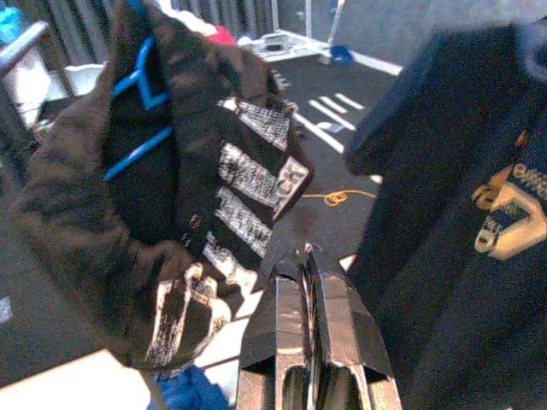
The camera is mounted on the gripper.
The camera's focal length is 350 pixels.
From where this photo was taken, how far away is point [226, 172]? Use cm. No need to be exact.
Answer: 40 cm.
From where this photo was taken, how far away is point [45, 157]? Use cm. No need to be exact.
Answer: 28 cm.
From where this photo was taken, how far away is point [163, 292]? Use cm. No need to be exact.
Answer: 36 cm.
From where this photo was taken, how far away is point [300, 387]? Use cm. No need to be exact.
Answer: 7 cm.
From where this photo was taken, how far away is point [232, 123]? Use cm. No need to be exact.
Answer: 38 cm.
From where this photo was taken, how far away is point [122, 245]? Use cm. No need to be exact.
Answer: 32 cm.
